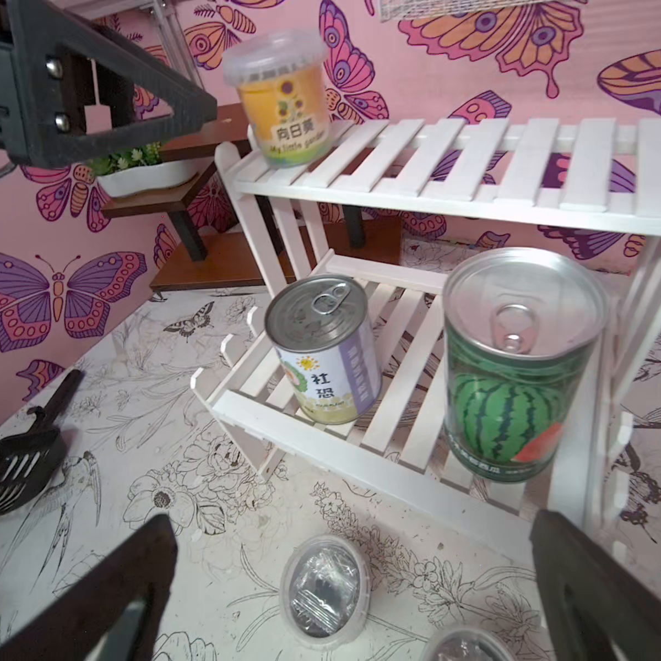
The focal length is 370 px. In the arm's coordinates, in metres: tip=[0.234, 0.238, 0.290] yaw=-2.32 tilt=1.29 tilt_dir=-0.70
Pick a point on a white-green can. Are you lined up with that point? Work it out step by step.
White-green can: pixel (321, 348)
Spot straight below the gripper: below the picture
Gap right in the picture: about -0.035 m
Gap up in the picture: about 0.129 m
Picture right, in the arm's axes = (cos(yaw), sin(yaw)) = (cos(-2.32), sin(-2.32)) = (-0.681, -0.732)
Picture up, in the arm's axes = (-sin(yaw), cos(yaw)) = (0.732, -0.681)
Move = gap right * picture right + gap up * picture up = -0.035 * (-0.681, -0.732) + 0.129 * (0.732, -0.681) = (0.118, -0.062) m
Target = tip + move = (0.234, 0.238) + (0.118, -0.062) = (0.352, 0.176) m
Distance to move = sqrt(0.118^2 + (-0.062)^2) = 0.133 m
Lined up (within 0.02 m)? 0.133 >= 0.02, so no
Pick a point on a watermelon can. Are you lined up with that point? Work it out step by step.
Watermelon can: pixel (516, 367)
Spot straight below the gripper: below the picture
Gap right in the picture: about 0.065 m
Gap up in the picture: about 0.075 m
Picture right, in the arm's axes = (cos(yaw), sin(yaw)) = (cos(-2.32), sin(-2.32)) = (-0.681, -0.732)
Picture up, in the arm's axes = (-sin(yaw), cos(yaw)) = (0.732, -0.681)
Move = gap right * picture right + gap up * picture up = 0.065 * (-0.681, -0.732) + 0.075 * (0.732, -0.681) = (0.011, -0.099) m
Target = tip + move = (0.234, 0.238) + (0.011, -0.099) = (0.245, 0.139) m
Distance to move = sqrt(0.011^2 + (-0.099)^2) = 0.100 m
Lined up (within 0.02 m)? 0.100 >= 0.02, so no
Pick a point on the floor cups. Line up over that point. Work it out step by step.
Floor cups: pixel (324, 590)
Spot straight below the gripper: below the picture
Gap right in the picture: about -0.066 m
Gap up in the picture: about 0.044 m
Picture right, in the arm's axes = (cos(yaw), sin(yaw)) = (cos(-2.32), sin(-2.32)) = (-0.681, -0.732)
Picture up, in the arm's axes = (-sin(yaw), cos(yaw)) = (0.732, -0.681)
Move = gap right * picture right + gap up * picture up = -0.066 * (-0.681, -0.732) + 0.044 * (0.732, -0.681) = (0.077, 0.018) m
Target = tip + move = (0.234, 0.238) + (0.077, 0.018) = (0.311, 0.256) m
Distance to move = sqrt(0.077^2 + 0.018^2) = 0.079 m
Lined up before the move (within 0.02 m)? 0.079 >= 0.02, so no
